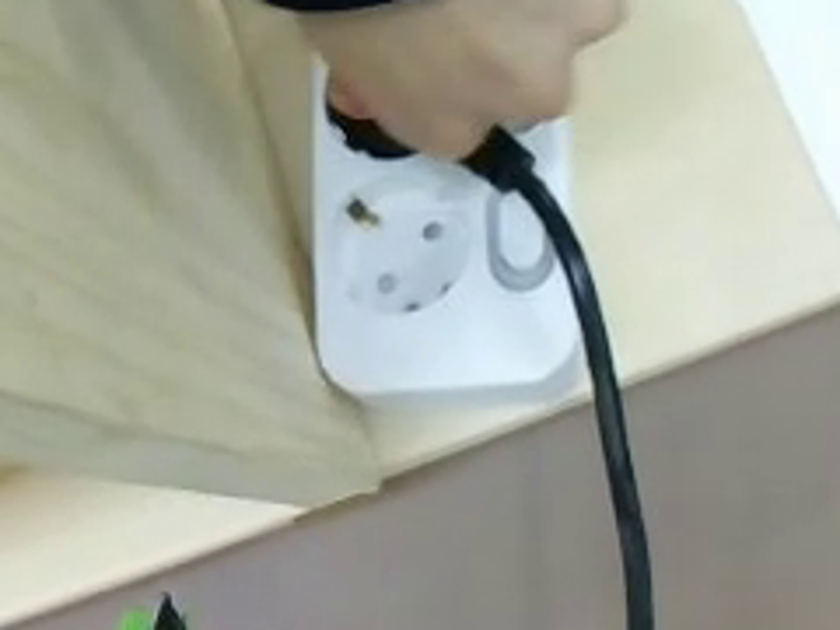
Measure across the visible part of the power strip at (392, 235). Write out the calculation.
True span ≈ 6.1 cm
Opposite edges: (312, 237), (539, 232)
Span in the image = √((539 - 312)² + (237 - 232)²) = 227 px
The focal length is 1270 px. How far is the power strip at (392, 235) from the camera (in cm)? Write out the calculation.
Depth = focal length × true span / span in the image = 1270 × 6.1 / 227 = 34.1 cm
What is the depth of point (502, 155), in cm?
31.8
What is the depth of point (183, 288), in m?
0.24
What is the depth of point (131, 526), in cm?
34.6
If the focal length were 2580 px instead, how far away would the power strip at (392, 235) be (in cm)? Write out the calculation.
Depth = focal length × true span / span in the image = 2580 × 6.1 / 227 = 69.3 cm
